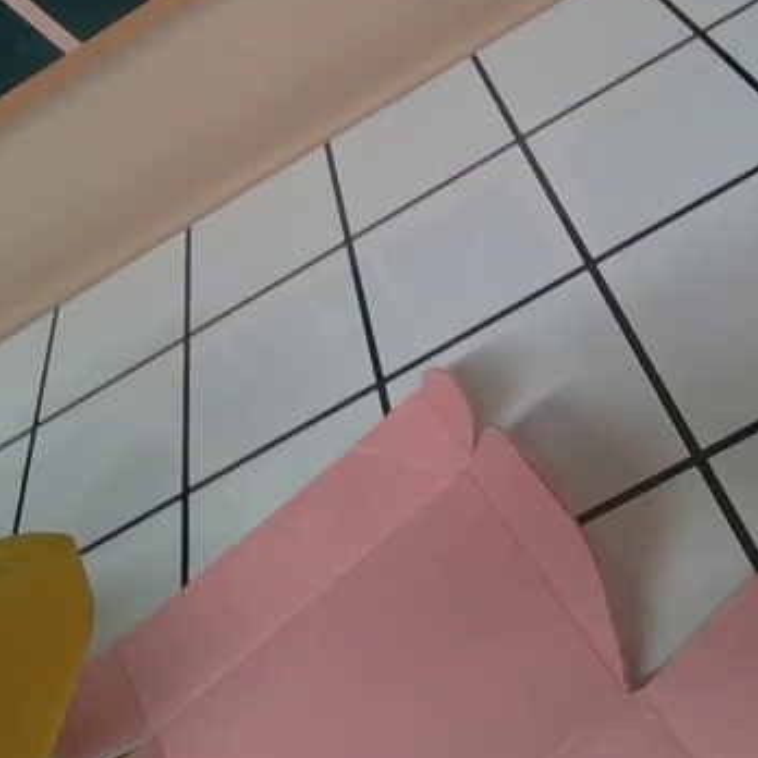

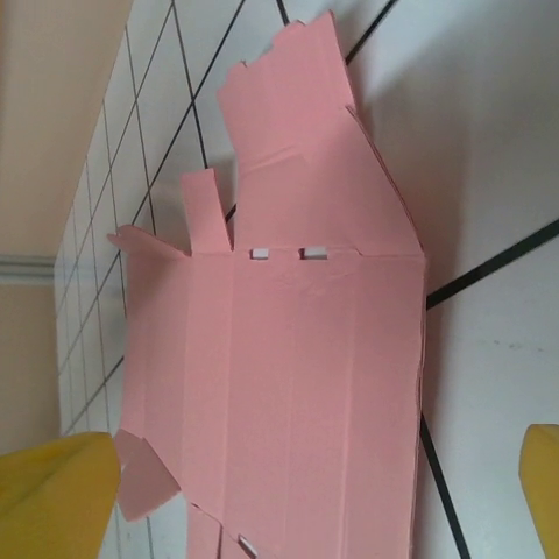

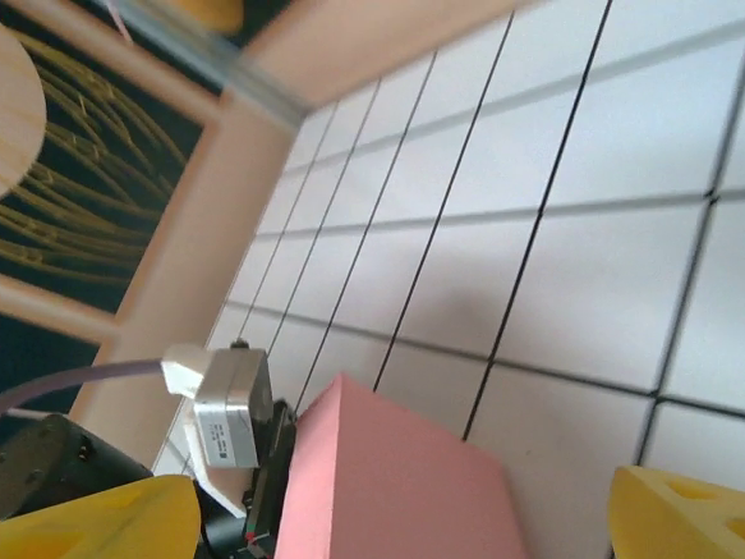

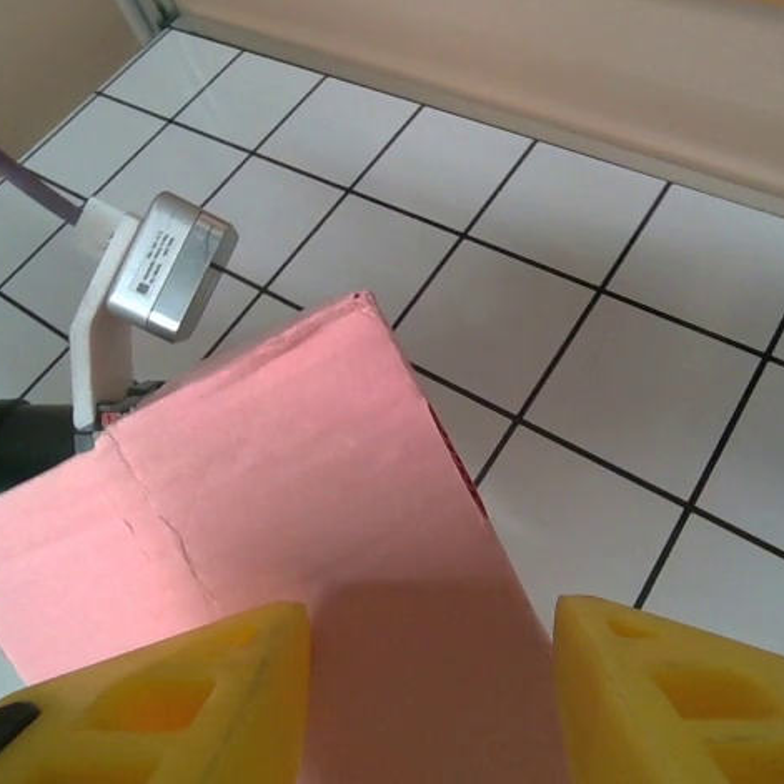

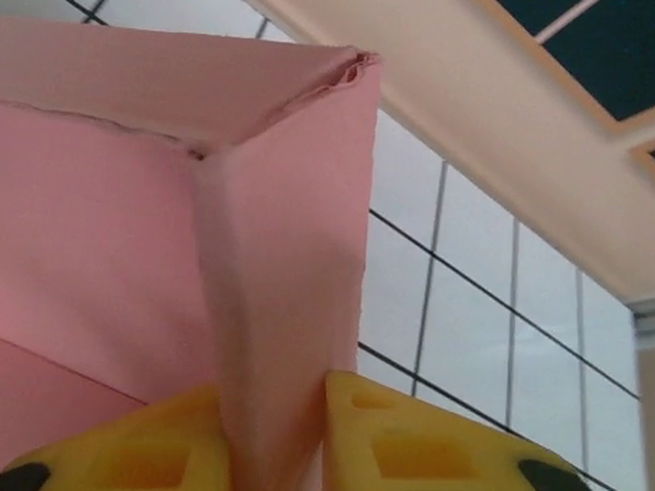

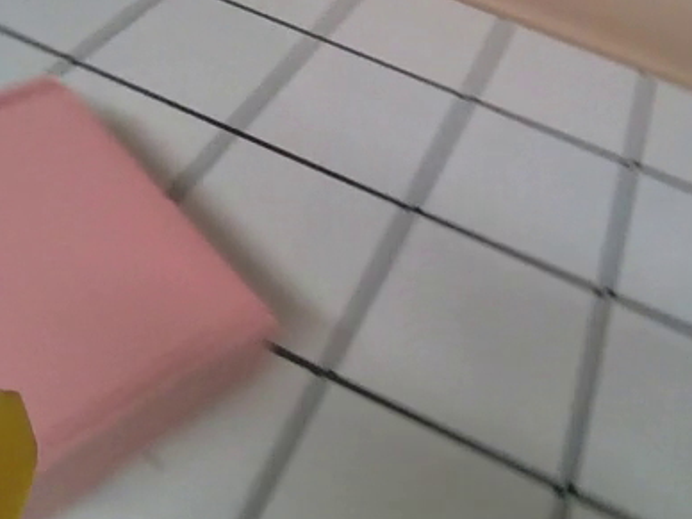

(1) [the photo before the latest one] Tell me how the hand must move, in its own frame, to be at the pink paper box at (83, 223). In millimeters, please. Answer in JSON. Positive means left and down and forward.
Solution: {"left_mm": 46, "down_mm": -8, "forward_mm": 48}
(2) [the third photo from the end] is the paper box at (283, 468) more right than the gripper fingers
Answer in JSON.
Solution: {"estimate": false}
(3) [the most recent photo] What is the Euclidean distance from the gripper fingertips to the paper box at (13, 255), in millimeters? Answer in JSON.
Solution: {"estimate_mm": 199}
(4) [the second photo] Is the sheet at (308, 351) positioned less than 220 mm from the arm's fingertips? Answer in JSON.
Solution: {"estimate": true}
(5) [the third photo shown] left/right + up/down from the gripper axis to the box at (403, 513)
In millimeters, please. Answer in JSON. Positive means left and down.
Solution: {"left_mm": -3, "down_mm": 80}
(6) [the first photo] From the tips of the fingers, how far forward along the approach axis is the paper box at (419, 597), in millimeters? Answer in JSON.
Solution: {"estimate_mm": 138}
